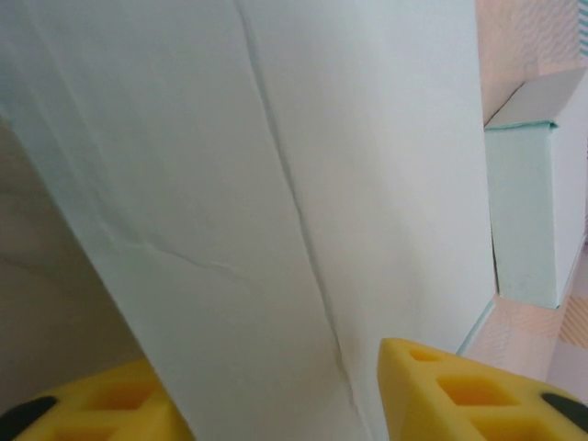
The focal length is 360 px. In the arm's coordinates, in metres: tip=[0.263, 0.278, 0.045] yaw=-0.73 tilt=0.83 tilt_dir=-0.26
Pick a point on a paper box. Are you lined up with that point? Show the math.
Paper box: at (536, 137)
Going straight down, the gripper lands at: (225, 323)
Error right in the picture ≈ 0.203 m
Error up in the picture ≈ 0.070 m
Picture right, in the arm's axes = (cos(yaw), sin(yaw)) = (cos(-0.73), sin(-0.73)) = (0.745, -0.667)
Picture up, in the arm's axes = (-sin(yaw), cos(yaw)) = (0.667, 0.745)
Move = error right * picture right + error up * picture up = 0.203 * (0.745, -0.667) + 0.070 * (0.667, 0.745) = (0.198, -0.083) m
Target = tip + move = (0.263, 0.278) + (0.198, -0.083) = (0.461, 0.195) m
Distance to move = sqrt(0.198^2 + (-0.083)^2) = 0.215 m
Lined up (within 0.02 m)? 0.215 >= 0.02, so no
